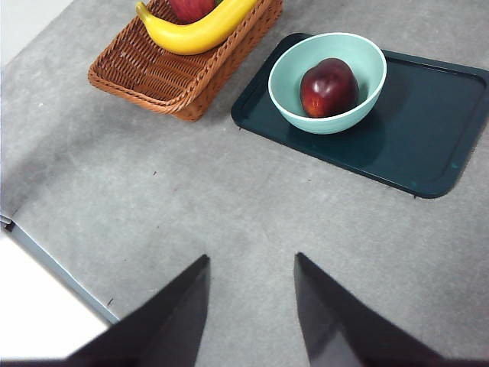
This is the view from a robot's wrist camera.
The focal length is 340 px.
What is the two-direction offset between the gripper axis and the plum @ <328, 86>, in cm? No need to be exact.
8cm to the right / 4cm up
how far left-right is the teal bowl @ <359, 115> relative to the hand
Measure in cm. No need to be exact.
11cm to the right
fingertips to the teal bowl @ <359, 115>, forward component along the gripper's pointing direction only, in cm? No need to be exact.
24cm
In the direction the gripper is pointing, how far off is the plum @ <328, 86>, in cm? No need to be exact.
26cm
